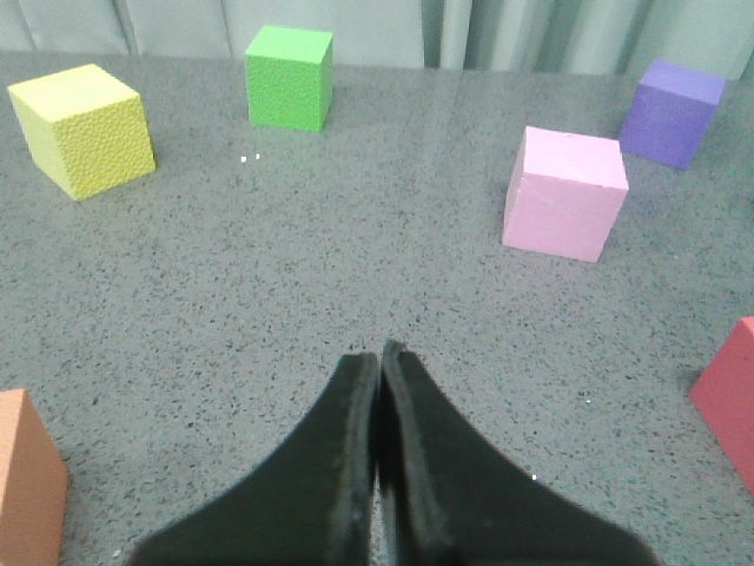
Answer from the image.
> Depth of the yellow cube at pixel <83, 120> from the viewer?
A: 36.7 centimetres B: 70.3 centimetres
A
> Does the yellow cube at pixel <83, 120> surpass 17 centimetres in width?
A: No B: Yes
A
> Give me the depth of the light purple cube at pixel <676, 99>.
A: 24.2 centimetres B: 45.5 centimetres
B
